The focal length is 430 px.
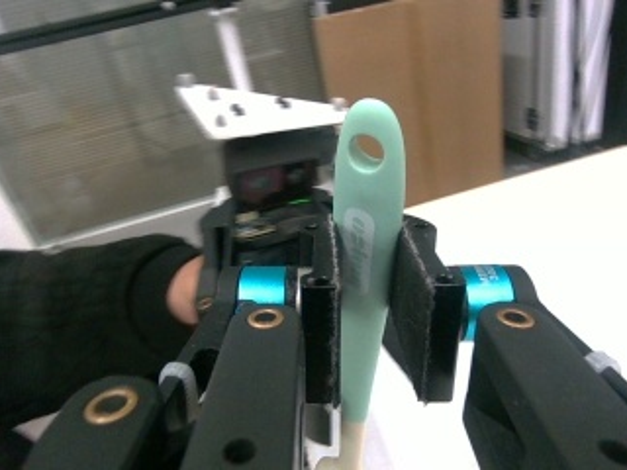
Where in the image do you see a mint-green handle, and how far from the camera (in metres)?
(371, 165), 0.110 metres

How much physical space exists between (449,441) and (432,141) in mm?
1782

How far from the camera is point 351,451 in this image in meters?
0.165

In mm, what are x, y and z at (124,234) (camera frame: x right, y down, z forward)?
(-1036, -5, 2344)

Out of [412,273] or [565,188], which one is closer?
[412,273]

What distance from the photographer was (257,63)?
2104 millimetres

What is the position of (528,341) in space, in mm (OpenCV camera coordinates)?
(35, 17, 68)

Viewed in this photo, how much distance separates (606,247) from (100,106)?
88.21 inches

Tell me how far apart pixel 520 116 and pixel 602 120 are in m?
0.998

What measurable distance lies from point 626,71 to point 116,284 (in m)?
1.468

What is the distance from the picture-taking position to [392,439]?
0.947 feet

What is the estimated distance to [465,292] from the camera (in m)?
0.086

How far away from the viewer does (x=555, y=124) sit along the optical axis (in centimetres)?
197.3

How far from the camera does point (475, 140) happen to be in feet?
6.485

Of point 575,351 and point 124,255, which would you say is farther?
point 124,255

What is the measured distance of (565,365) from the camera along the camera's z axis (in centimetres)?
6.2

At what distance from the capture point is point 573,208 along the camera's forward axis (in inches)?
19.69
